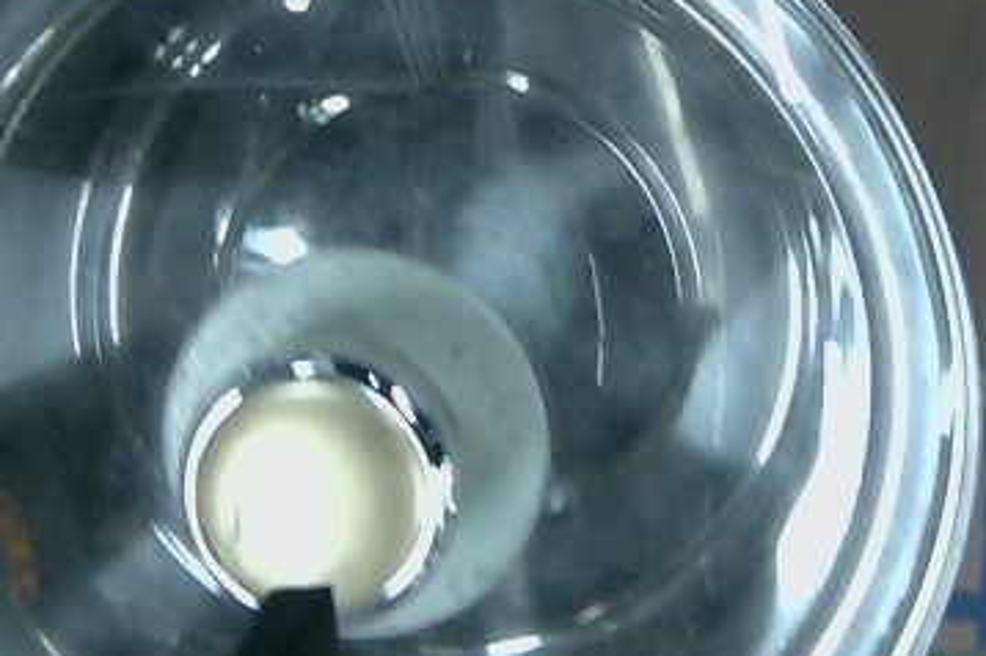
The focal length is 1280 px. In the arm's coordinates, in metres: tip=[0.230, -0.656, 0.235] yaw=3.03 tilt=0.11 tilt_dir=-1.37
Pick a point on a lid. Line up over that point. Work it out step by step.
Lid: pixel (381, 197)
Going straight down, the gripper lands at: (694, 349)
Gap right in the image ~ -0.086 m
Gap up in the image ~ 0.045 m
Image right, in the arm's axes = (cos(yaw), sin(yaw)) = (cos(3.03), sin(3.03)) = (-0.994, 0.111)
Image up, in the arm's axes = (-sin(yaw), cos(yaw)) = (-0.111, -0.994)
Move = gap right * image right + gap up * image up = -0.086 * (-0.994, 0.111) + 0.045 * (-0.111, -0.994) = (0.080, -0.054) m
New position = tip + move = (0.230, -0.656) + (0.080, -0.054) = (0.310, -0.710) m
Distance to move = sqrt(0.080**2 + (-0.054)**2) = 0.097 m
Lined up already (within 0.02 m)? 0.097 >= 0.02, so no
